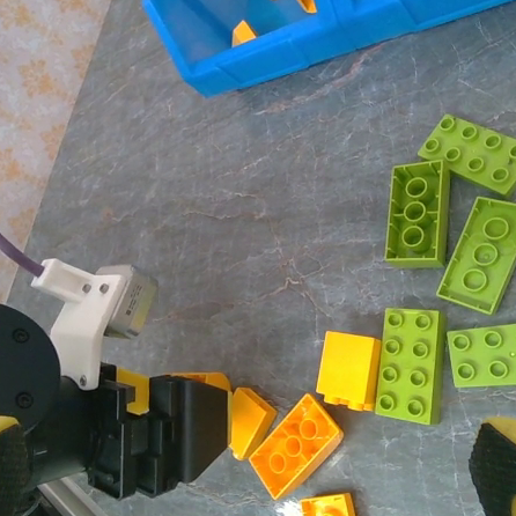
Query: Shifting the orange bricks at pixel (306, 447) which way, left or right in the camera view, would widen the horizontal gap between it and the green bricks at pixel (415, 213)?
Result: left
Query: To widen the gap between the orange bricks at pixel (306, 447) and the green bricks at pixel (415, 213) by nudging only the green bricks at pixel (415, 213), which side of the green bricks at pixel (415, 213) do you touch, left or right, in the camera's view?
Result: left
